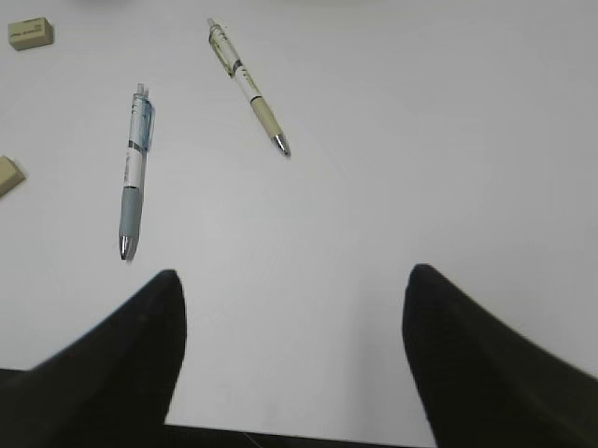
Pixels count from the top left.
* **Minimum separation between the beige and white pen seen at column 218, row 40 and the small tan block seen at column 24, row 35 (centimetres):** 13.7
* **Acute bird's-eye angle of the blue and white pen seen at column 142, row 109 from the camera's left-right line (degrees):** 89
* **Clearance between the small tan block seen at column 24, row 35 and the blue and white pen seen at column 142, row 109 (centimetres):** 9.5
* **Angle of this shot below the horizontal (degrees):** 72
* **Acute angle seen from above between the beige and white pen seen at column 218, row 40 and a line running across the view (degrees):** 61
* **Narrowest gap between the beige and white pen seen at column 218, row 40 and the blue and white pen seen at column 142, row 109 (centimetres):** 6.4
